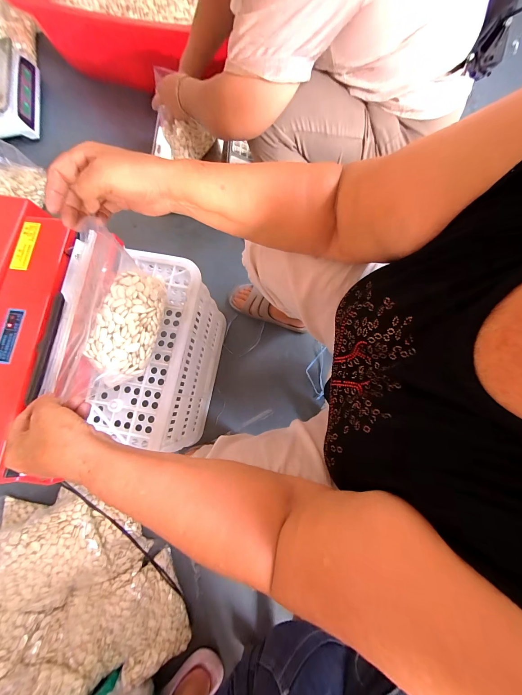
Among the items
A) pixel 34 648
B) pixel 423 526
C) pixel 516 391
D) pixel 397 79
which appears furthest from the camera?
pixel 34 648

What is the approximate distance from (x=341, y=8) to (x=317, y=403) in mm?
751

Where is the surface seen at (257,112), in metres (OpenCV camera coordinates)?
(-0.007, -0.402, 0.460)

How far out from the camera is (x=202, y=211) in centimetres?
33.5

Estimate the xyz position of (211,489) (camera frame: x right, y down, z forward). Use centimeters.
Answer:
(-4.9, 14.0, 26.6)

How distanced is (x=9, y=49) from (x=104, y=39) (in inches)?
18.30

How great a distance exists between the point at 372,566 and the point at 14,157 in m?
1.297

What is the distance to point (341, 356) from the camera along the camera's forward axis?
0.347 meters

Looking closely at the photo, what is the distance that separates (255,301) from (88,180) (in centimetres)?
53.5

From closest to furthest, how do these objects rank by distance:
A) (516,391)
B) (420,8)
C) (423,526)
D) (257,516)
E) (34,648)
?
(516,391) → (423,526) → (257,516) → (420,8) → (34,648)

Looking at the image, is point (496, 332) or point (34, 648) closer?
point (496, 332)

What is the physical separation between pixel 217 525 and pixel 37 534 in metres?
0.663

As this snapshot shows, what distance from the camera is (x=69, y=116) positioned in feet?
3.206

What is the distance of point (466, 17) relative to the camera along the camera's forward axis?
1.475 feet

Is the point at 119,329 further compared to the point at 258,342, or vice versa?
the point at 258,342

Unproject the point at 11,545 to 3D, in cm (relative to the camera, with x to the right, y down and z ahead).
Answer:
(-57.2, 45.3, 61.6)

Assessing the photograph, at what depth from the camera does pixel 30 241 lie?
1.500ft

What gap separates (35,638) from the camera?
620 millimetres

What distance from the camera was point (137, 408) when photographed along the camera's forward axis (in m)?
0.485

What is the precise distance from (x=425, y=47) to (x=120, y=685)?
1.375 metres

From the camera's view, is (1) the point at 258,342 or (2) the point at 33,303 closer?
(2) the point at 33,303

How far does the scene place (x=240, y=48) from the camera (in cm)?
40.3

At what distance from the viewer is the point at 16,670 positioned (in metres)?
0.586
